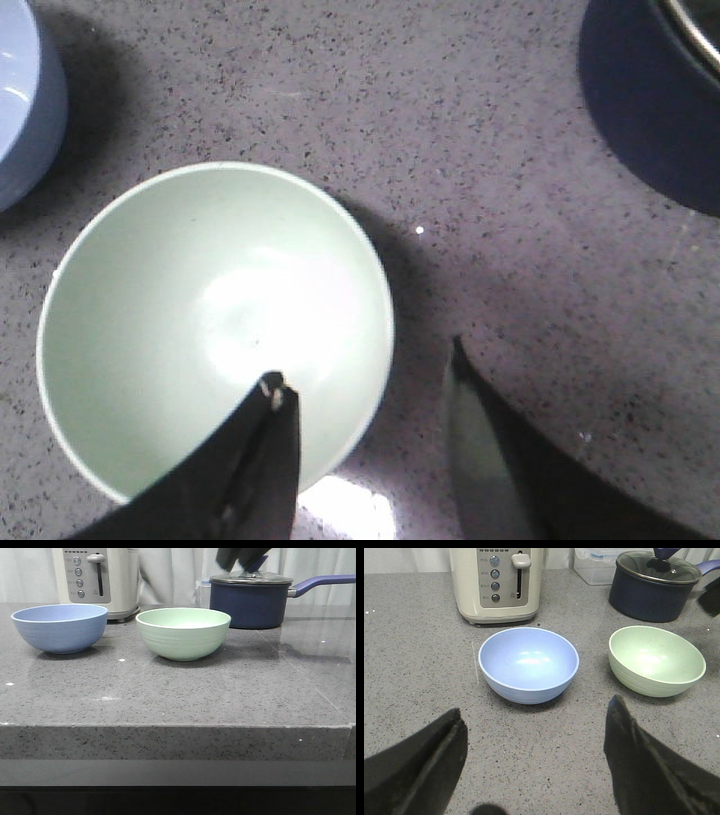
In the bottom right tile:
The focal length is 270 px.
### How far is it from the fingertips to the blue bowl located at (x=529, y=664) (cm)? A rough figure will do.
roughly 30 cm

